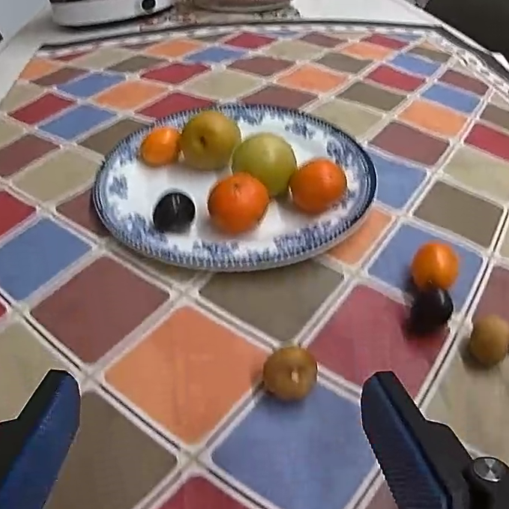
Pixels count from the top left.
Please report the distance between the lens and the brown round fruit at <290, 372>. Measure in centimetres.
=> About 21.4 centimetres from the camera.
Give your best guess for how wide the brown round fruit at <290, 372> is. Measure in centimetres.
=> roughly 2.6 centimetres
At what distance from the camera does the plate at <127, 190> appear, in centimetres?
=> 35.1 centimetres, roughly.
